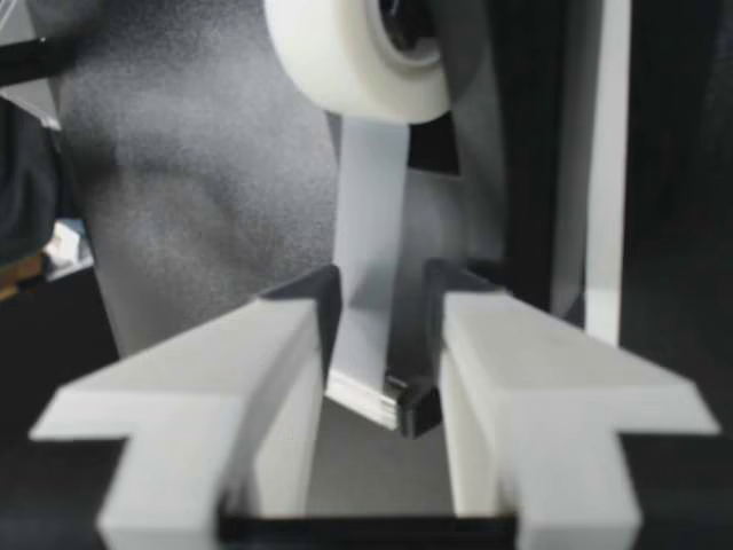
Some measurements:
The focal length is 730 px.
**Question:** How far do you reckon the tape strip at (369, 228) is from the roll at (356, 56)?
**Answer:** 4.0 cm.

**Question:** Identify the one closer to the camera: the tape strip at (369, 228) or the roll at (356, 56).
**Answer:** The roll.

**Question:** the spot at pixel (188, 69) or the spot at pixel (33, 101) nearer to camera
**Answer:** The spot at pixel (188, 69).

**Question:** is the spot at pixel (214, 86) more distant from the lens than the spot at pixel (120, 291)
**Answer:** No.

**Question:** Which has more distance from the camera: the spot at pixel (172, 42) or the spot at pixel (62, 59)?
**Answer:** The spot at pixel (62, 59).

